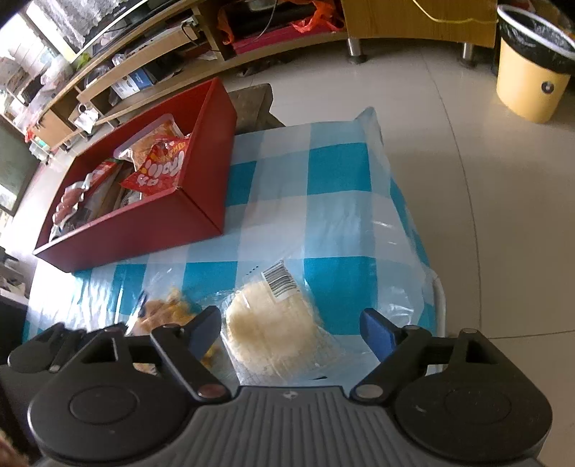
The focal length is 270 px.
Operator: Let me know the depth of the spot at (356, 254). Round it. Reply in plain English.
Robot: 0.19 m from the camera.
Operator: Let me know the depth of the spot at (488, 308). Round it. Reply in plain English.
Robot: 0.36 m from the camera.
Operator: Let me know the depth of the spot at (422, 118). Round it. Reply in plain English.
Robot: 0.54 m from the camera.
